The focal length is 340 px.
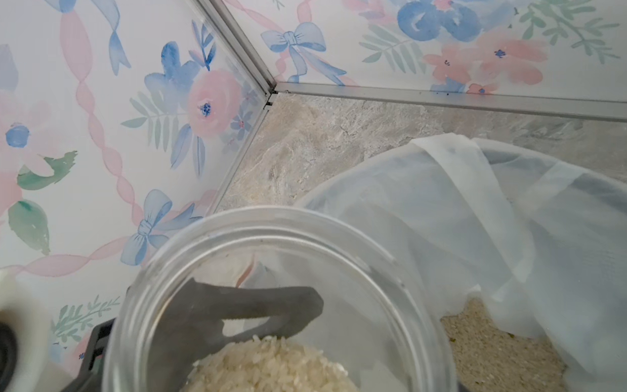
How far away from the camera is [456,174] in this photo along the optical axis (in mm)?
210

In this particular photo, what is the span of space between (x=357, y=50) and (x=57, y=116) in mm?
480

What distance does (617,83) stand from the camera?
0.456 m

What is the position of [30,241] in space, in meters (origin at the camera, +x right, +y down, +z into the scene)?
(-0.421, 0.063, 0.454)

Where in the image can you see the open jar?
(409, 323)

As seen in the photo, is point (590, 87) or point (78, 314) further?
point (78, 314)

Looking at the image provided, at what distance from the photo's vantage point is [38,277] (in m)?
0.472

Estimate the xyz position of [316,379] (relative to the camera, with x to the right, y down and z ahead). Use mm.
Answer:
(0, 43, 87)

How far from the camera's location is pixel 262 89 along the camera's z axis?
78.5 cm

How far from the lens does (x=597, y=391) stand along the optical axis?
0.259 meters

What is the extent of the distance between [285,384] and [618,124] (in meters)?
0.525

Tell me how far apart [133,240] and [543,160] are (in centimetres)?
61.3

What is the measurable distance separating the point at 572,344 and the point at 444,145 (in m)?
0.191

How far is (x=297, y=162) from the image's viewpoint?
632 mm

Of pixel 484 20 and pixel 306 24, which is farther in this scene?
pixel 306 24

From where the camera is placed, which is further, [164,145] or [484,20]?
[164,145]

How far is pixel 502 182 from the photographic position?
0.674 feet

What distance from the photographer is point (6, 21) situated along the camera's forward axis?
386 millimetres
